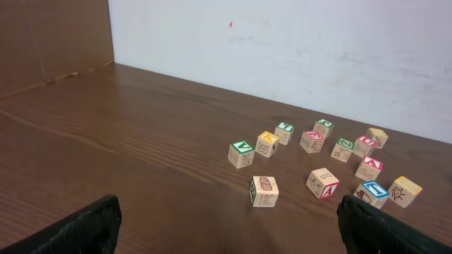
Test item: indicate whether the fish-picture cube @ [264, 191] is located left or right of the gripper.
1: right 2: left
1
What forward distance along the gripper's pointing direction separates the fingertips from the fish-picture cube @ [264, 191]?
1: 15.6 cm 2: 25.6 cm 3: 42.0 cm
1
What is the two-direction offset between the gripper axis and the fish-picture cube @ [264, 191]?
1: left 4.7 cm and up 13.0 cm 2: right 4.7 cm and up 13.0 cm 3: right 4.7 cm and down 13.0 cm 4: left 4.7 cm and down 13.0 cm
3
